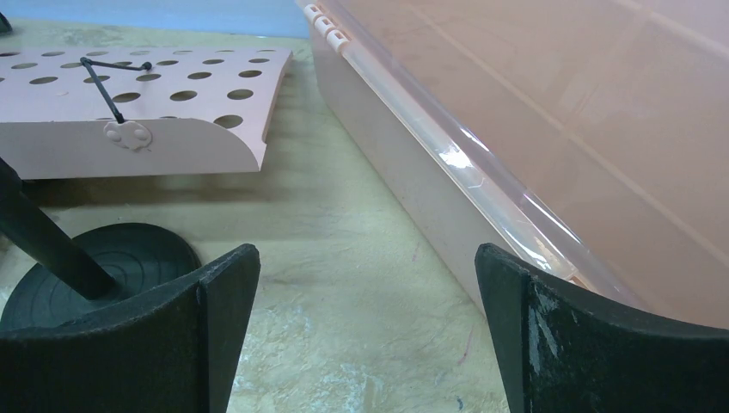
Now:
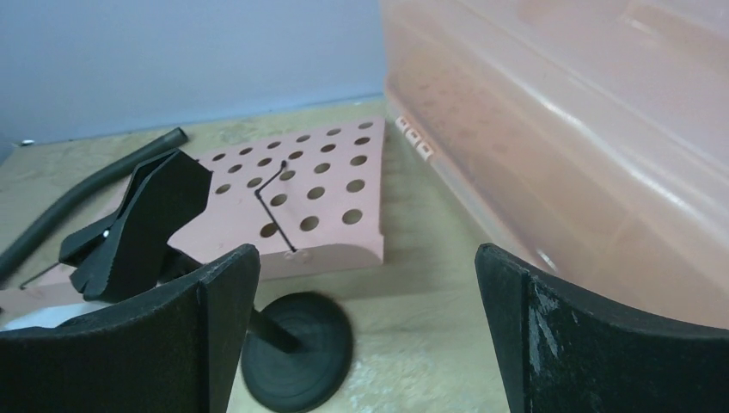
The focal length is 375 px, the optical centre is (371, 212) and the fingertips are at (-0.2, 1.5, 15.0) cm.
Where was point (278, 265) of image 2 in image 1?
[95, 148]
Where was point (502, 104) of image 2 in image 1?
out of view
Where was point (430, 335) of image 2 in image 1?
[312, 289]
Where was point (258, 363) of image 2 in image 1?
[38, 309]
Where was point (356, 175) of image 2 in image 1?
[243, 85]
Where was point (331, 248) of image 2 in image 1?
[181, 124]
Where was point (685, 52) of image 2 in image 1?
out of view
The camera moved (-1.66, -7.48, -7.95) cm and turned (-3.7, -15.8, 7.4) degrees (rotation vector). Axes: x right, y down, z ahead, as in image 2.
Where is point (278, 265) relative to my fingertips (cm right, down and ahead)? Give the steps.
In image 1: (95, 148)
Lens distortion: small
With the camera's turn undone = (95, 148) rotated by (3.7, 15.8, -7.4) degrees = (222, 159)
Parallax in y = 159 - 265 = -106 px
Pixels from centre = 159 - 212 = -53 px
Depth = (focal length × move down - pixels from centre × move ahead) / parallax = (375 × (-7.48) - (-53) × (-7.95)) / (-106) = (-2805 - 421.35) / (-106) = -3226.35 / (-106) = 30.4 cm
Right of the camera = (x - centre x) × depth / focal length = (278 - 371) × 30.4 / 375 = -7.5 cm
Down from the camera = (y - centre y) × depth / focal length = (265 - 212) × 30.4 / 375 = 4.3 cm
From the fingertips = (right, down, depth) - fingertips = (-7.5, 4.3, 30.4) - (-0.2, 1.5, 15.0) = (-7.3, 2.8, 15.4) cm
Would the fingertips close on that exact spot? no
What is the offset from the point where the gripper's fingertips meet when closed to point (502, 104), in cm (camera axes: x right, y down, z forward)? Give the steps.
In image 1: out of view, so can't triangulate
Depth ≈ 21.0 cm
Right of the camera = (x - centre x) × depth / focal length = (502 - 371) × 21.0 / 375 = 7.3 cm
Down from the camera = (y - centre y) × depth / focal length = (104 - 212) × 21.0 / 375 = -6.0 cm
From the fingertips = (right, down, depth) - fingertips = (7.3, -6.0, 21.0) - (-0.2, 1.5, 15.0) = (7.5, -7.5, 6.0) cm
Would the fingertips close on that exact spot? no
